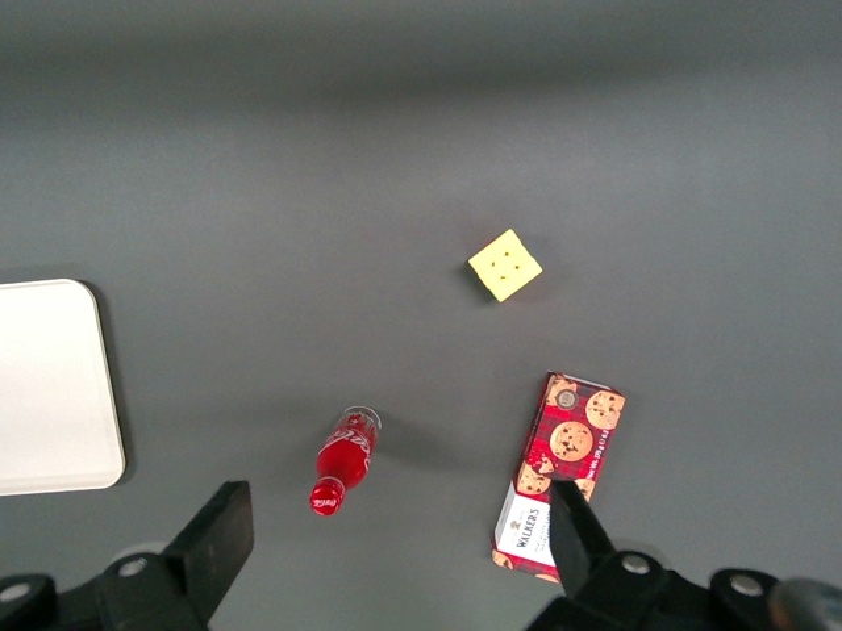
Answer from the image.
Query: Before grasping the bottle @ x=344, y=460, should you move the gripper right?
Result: no
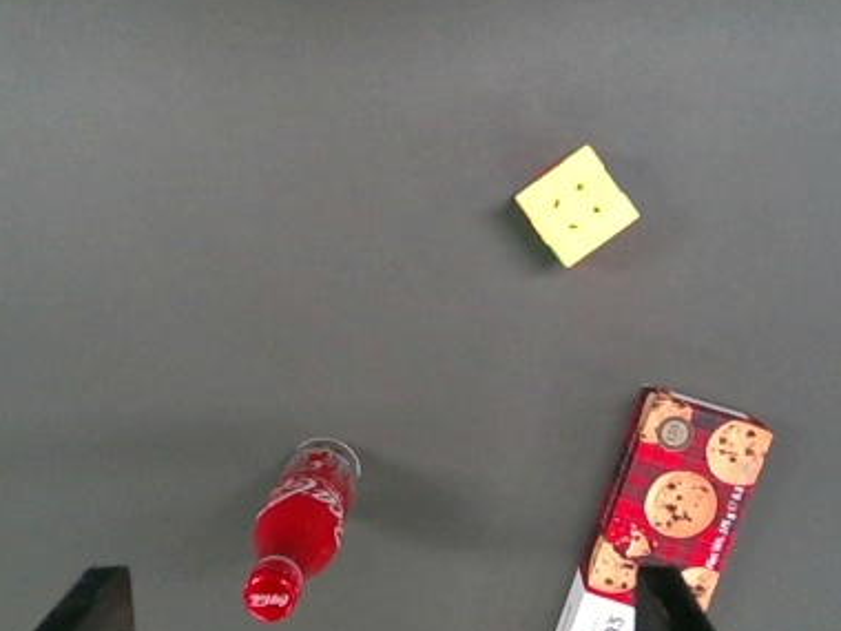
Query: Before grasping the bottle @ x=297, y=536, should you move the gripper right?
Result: no
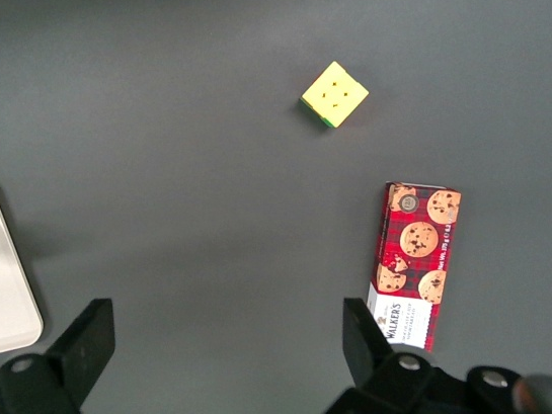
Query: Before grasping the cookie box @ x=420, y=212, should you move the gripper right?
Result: yes
